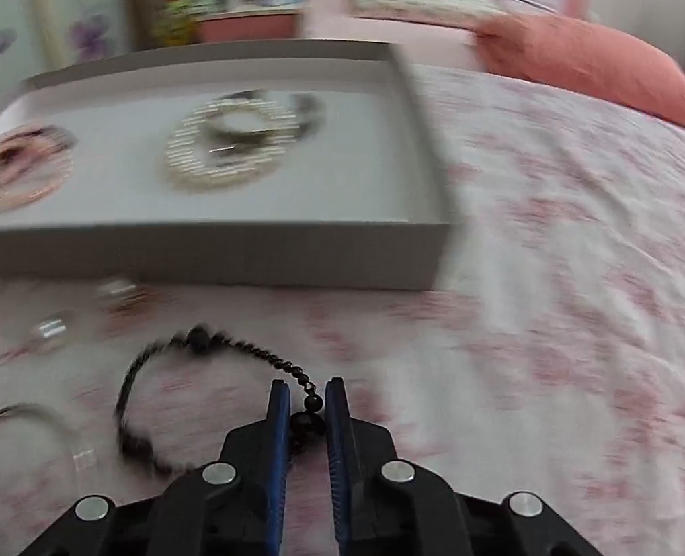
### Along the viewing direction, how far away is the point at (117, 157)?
That's 219 mm.

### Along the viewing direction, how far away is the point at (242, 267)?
That's 148 mm.

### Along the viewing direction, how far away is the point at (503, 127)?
That's 262 mm.

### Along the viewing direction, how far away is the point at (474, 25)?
That's 1416 mm.

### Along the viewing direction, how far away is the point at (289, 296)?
That's 157 mm.

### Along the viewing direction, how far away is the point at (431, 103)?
That's 279 mm.

